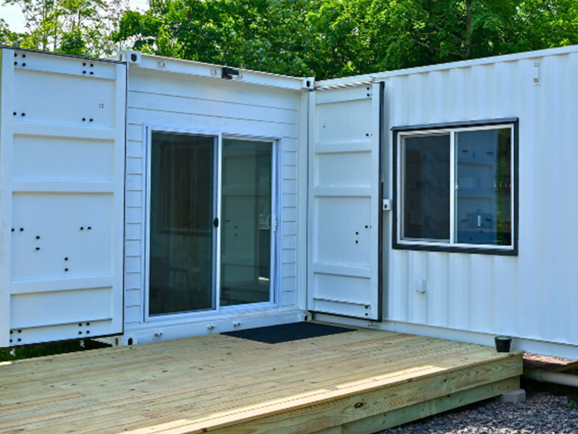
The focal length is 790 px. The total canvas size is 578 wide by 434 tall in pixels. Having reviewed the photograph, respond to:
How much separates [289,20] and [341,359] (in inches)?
437

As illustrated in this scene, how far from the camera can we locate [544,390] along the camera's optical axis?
19.2ft

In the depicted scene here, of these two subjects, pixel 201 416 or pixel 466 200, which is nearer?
pixel 201 416

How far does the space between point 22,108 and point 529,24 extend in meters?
12.1

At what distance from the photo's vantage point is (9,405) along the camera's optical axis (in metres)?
4.40

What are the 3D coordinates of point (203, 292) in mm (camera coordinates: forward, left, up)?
(6703, 695, -630)

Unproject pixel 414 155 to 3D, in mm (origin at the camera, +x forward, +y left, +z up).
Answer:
(6435, -1032, 511)

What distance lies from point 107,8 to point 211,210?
822 inches

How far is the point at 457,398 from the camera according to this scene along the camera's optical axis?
5178mm

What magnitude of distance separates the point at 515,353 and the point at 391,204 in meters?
1.68

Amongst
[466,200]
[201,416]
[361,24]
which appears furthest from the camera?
[361,24]

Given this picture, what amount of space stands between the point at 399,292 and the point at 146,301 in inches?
79.6

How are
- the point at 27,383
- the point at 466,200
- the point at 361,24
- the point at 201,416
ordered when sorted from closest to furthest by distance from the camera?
the point at 201,416
the point at 27,383
the point at 466,200
the point at 361,24

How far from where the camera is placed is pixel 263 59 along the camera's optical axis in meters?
14.7

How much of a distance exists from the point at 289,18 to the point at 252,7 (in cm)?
132

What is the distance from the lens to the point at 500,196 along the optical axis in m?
5.83

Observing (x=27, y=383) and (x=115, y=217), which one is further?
(x=115, y=217)

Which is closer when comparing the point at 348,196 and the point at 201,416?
the point at 201,416

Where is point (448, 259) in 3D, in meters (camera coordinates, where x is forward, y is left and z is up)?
(6.13, -1.26, -0.33)

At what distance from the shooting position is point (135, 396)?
4.57m

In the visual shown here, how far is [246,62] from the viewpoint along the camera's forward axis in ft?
49.4

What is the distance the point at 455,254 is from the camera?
6.08m

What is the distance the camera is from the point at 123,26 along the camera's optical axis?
62.1ft
